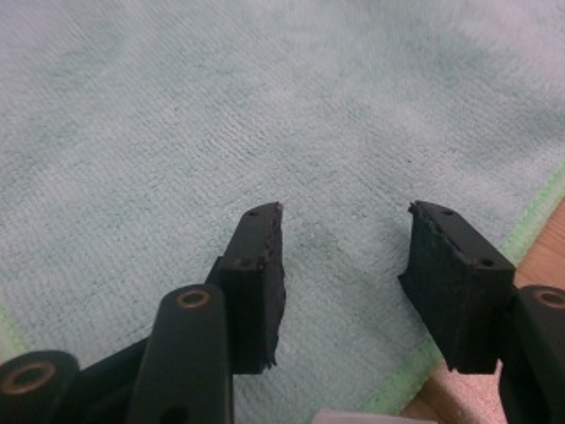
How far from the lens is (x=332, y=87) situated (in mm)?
140

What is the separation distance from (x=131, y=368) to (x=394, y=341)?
0.178 feet

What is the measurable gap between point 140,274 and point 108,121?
0.221 feet

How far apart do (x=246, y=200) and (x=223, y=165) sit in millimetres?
17

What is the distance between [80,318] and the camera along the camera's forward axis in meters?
0.098

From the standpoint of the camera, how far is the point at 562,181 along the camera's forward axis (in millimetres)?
117

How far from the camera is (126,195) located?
11.8 cm

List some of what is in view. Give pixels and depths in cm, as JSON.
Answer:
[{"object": "cloth", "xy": [293, 106], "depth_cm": 13.5}]

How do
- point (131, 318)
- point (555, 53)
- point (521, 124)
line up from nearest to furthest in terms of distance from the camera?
1. point (131, 318)
2. point (521, 124)
3. point (555, 53)

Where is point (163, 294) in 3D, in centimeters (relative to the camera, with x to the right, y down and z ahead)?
(-2.9, 2.1, 9.9)

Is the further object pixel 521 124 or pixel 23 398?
pixel 521 124

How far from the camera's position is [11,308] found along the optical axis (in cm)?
10.1

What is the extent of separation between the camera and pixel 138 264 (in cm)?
10.4

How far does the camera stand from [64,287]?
0.103m

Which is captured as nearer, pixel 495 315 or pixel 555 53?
pixel 495 315

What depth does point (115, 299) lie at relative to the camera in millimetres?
99

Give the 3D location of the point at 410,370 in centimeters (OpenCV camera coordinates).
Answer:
(2.8, 3.5, 8.2)

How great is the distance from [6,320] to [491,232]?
0.408 feet
